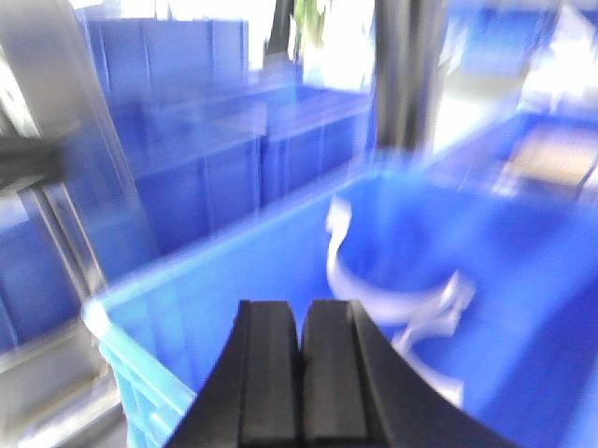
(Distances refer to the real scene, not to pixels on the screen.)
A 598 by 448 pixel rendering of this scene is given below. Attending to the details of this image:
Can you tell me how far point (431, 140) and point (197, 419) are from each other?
2.712 feet

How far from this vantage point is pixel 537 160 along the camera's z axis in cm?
85.7

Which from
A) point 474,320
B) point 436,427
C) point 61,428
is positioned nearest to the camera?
point 436,427

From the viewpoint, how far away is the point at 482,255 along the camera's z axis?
555 millimetres

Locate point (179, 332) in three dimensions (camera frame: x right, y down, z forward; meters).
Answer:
(-0.102, 0.108, 0.399)

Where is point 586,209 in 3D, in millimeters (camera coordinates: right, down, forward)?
(296, 1, 473)

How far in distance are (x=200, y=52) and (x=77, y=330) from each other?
680 mm

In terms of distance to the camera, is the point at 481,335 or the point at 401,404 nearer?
the point at 401,404

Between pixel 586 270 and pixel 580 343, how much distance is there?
0.088 meters

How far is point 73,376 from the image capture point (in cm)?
53.4

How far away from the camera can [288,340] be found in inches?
3.72

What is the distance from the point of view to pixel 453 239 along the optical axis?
1.881 ft

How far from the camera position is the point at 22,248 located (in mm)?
503

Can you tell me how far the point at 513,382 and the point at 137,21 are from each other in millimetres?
880

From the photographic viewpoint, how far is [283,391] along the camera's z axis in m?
0.080

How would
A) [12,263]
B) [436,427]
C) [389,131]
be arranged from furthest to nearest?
[389,131] > [12,263] > [436,427]

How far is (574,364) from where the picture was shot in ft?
1.624

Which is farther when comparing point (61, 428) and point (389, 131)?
point (389, 131)

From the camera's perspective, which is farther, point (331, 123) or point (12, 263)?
point (331, 123)

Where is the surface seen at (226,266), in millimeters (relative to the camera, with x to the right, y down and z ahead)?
(-66, 54, 428)

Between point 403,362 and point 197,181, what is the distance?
60.4cm

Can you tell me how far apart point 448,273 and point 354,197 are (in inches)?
6.18

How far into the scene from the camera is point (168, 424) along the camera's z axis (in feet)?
0.924
